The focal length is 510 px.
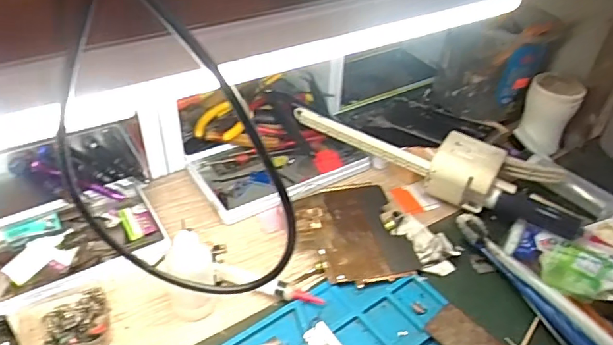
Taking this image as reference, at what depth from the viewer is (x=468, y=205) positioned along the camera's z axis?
50.6 cm

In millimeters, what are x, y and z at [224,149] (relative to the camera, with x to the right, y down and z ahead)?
(-89, -25, 554)

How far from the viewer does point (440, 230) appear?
501 mm

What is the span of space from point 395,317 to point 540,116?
0.996 ft

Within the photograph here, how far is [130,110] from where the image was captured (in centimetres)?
47.4

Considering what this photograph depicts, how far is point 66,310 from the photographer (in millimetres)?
382

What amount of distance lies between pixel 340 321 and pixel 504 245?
0.575ft

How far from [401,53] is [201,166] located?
0.377 m

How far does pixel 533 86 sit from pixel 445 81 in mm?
99

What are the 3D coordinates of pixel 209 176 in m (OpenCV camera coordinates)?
(-0.103, 0.005, 0.542)

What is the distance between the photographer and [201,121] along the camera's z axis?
0.547 m

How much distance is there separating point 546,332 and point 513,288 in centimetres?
4.3

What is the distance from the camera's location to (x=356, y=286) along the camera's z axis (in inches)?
16.74

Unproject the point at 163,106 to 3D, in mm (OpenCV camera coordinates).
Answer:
(-139, -64, 495)

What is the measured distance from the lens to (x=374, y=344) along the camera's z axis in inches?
15.28

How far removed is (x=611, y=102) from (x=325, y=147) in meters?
0.321

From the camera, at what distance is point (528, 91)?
576 millimetres

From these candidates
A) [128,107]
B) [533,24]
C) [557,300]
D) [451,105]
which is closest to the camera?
[557,300]

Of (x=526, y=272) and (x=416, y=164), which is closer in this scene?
(x=526, y=272)

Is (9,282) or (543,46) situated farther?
(543,46)

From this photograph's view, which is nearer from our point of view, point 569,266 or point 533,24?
point 569,266

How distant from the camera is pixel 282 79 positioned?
66.4 cm

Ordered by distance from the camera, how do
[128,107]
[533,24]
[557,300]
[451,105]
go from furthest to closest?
[451,105] > [533,24] > [128,107] > [557,300]
